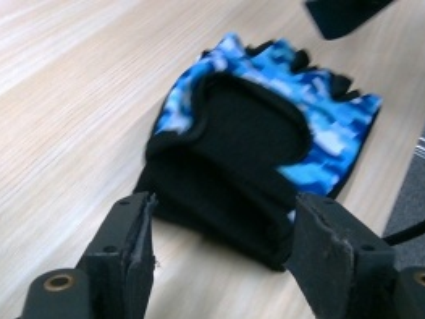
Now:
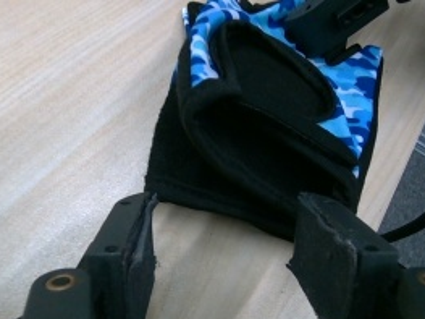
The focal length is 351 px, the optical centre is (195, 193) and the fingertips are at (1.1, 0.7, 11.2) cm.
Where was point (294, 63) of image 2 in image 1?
[278, 107]
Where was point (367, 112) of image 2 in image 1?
[351, 154]
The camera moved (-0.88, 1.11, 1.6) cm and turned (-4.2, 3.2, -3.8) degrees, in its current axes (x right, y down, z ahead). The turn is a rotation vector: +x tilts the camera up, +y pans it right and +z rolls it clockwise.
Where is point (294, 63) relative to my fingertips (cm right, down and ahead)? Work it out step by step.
Same point in image 1: (278, 107)
Lens distortion: small
Without the rotation = (278, 107) rotated by (4.2, -3.2, 3.8) degrees = (265, 86)
Shift in x = 265 - 294 = -29 px
Pixels from centre = 265 - 195 = 70 px
Depth = (focal length × move right - pixels from centre × move ahead) / shift = (351 × (-0.88) - 70 × 1.6) / (-29) = (-308.88 - 112) / (-29) = -420.88 / (-29) = 14.5 cm
Right of the camera = (x - centre x) × depth / focal length = (294 - 195) × 14.5 / 351 = 4.1 cm
Down from the camera = (y - centre y) × depth / focal length = (63 - 193) × 14.5 / 351 = -5.4 cm
Offset = (right, down, depth) - fingertips = (4.1, -5.4, 14.5) - (1.1, 0.7, 11.2) = (3.0, -6.1, 3.3) cm
Between the fingers? no
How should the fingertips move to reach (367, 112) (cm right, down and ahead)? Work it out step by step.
Same point in image 1: (351, 154)
Lens distortion: small
Without the rotation = (351, 154) rotated by (4.2, -3.2, 3.8) degrees = (332, 139)
Shift in x = 332 - 367 = -35 px
Pixels from centre = 332 - 195 = 137 px
Depth = (focal length × move right - pixels from centre × move ahead) / shift = (351 × (-0.88) - 137 × 1.6) / (-35) = (-308.88 - 219.2) / (-35) = -528.08 / (-35) = 15.1 cm
Right of the camera = (x - centre x) × depth / focal length = (367 - 195) × 15.1 / 351 = 7.4 cm
Down from the camera = (y - centre y) × depth / focal length = (112 - 193) × 15.1 / 351 = -3.5 cm
Offset = (right, down, depth) - fingertips = (7.4, -3.5, 15.1) - (1.1, 0.7, 11.2) = (6.3, -4.2, 3.9) cm
Between the fingers? no
